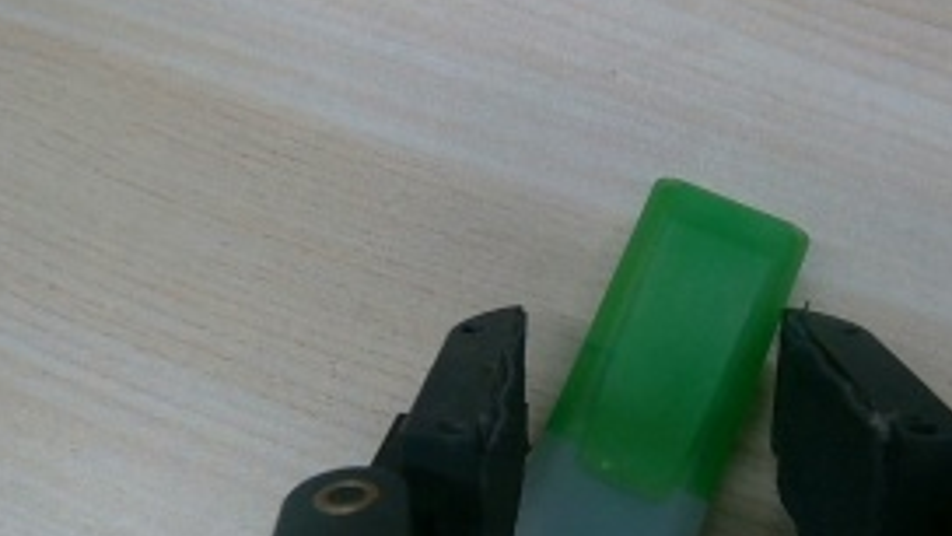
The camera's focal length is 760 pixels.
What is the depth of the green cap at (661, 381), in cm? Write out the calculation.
Actual size ≈ 4.3 cm
Opposite edges: (621, 483), (733, 204)
Apparent size = sqrt((733 - 621)^2 + (483 - 204)^2) = 301 px
Distance from the camera = focal length * actual size / apparent size = 760 * 4.3 / 301 = 10.9 cm
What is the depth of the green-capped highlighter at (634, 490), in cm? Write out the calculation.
Actual size ≈ 2.3 cm
Opposite edges: (539, 448), (699, 520)
Apparent size = sqrt((699 - 539)^2 + (520 - 448)^2) = 175 px
Distance from the camera = focal length * actual size / apparent size = 760 * 2.3 / 175 = 10.0 cm
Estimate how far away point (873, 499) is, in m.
0.069
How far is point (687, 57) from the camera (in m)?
0.127
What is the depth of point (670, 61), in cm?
12.7
